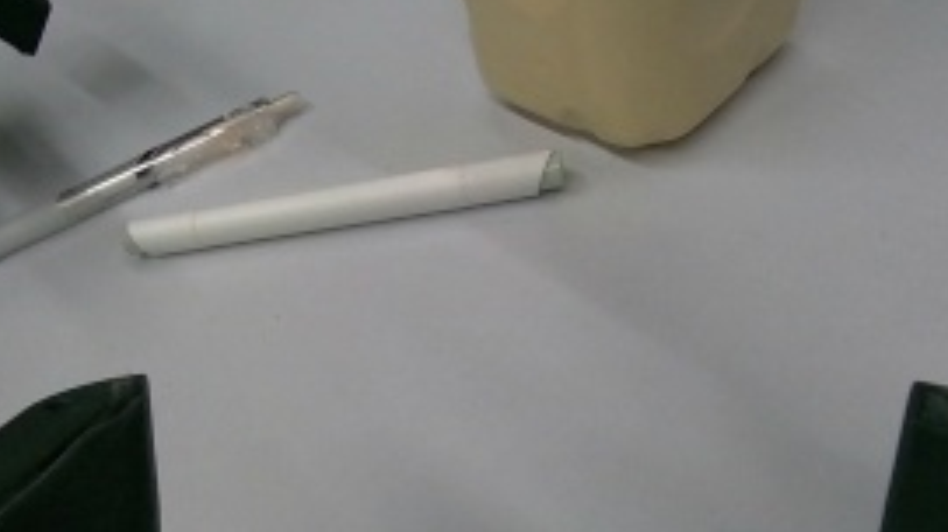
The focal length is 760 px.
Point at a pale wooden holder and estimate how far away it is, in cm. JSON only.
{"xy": [627, 12], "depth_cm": 18.4}
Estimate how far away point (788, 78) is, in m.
0.230
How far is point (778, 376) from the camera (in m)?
0.173
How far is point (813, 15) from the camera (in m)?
0.244
